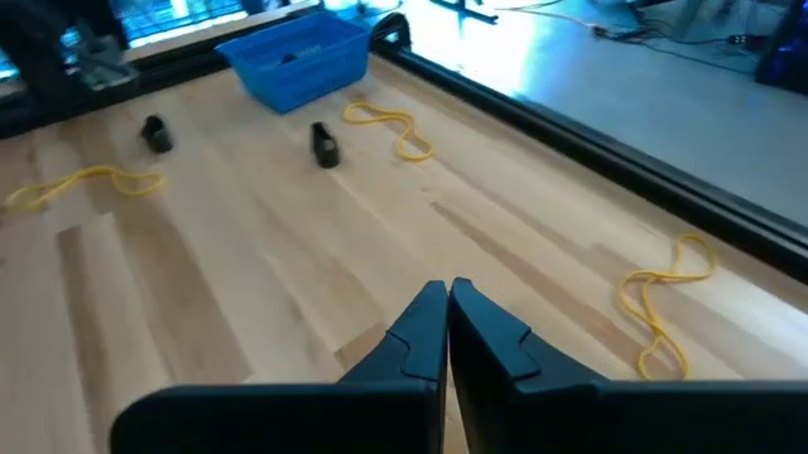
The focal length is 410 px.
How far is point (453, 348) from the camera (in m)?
0.086
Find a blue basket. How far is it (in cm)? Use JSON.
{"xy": [332, 51], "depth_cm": 46.2}
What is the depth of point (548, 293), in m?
0.281
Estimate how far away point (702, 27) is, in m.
2.561
